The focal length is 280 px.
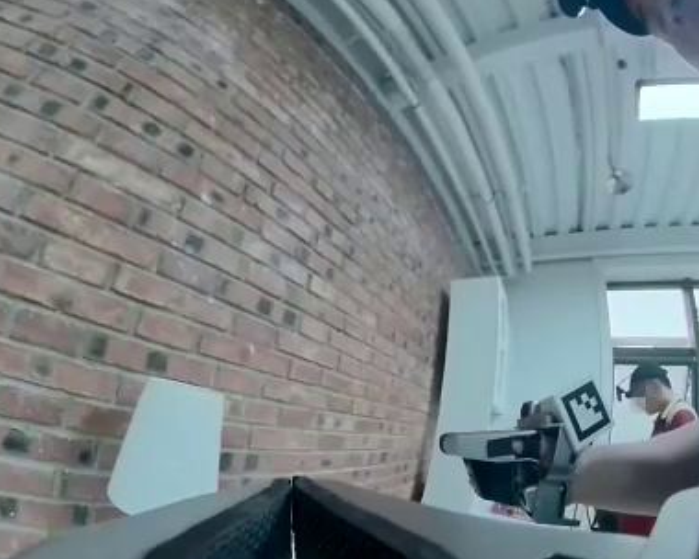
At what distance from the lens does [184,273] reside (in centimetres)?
46.2

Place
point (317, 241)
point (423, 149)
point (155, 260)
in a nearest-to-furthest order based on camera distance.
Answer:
point (155, 260) → point (317, 241) → point (423, 149)

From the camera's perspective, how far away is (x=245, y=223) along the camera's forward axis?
0.597m

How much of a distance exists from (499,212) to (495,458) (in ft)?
6.473

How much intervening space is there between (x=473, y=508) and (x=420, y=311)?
3.092ft

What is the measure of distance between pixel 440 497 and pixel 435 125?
1810mm

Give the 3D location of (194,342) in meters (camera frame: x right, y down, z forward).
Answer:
(-0.285, 0.111, 0.451)

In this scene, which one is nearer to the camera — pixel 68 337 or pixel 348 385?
pixel 68 337

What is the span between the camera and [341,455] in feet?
2.468

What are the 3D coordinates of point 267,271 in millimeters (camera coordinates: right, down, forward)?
(-185, -23, 628)

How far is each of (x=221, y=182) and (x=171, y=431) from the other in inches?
19.88

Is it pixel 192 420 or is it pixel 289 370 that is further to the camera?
pixel 289 370

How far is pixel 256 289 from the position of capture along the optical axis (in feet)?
1.949

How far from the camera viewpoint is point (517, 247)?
2.151m

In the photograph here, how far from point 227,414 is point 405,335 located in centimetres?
85.2

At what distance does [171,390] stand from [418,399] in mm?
1188

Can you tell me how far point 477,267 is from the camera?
2601mm

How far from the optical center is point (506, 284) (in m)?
2.539

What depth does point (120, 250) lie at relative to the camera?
0.370 meters

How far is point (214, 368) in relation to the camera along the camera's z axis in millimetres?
475

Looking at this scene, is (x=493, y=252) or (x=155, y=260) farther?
(x=493, y=252)

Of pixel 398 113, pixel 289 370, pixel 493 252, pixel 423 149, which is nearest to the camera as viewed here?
pixel 289 370

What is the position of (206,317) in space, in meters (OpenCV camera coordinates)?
(-0.271, 0.066, 0.483)
